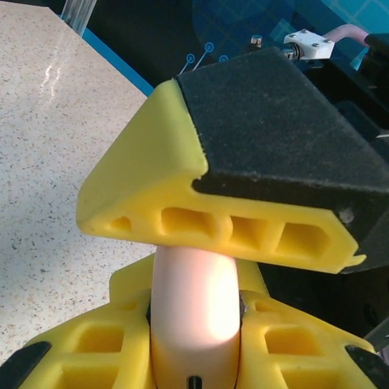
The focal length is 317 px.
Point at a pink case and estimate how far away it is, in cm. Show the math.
Position in the image: (193, 284)
Edge pixels: (151, 317), (240, 319)
Span in pixels = √((240 - 151)² + (319 - 317)²) = 89 px
Real span ≈ 1.9 cm
Distance = focal length · real span / span in pixels = 317 · 1.9 / 89 = 6.8 cm
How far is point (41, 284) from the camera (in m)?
0.262
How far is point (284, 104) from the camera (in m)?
0.066
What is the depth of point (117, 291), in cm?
11.4
